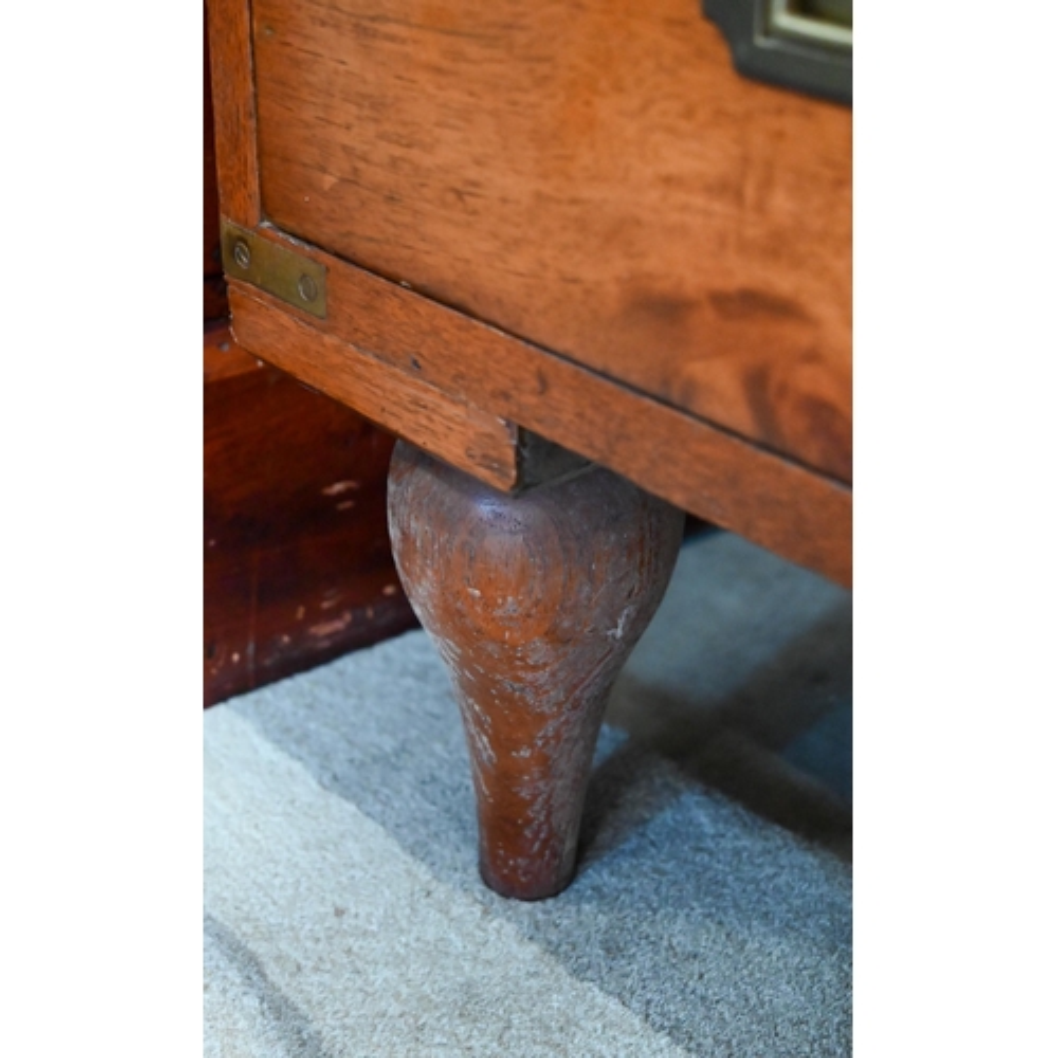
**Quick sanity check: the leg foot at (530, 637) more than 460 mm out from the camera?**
yes

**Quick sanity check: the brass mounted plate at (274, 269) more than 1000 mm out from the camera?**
no

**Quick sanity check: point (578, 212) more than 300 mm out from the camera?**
yes

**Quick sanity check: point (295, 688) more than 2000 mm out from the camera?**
no

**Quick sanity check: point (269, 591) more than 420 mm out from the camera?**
yes

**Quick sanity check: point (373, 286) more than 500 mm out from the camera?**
yes

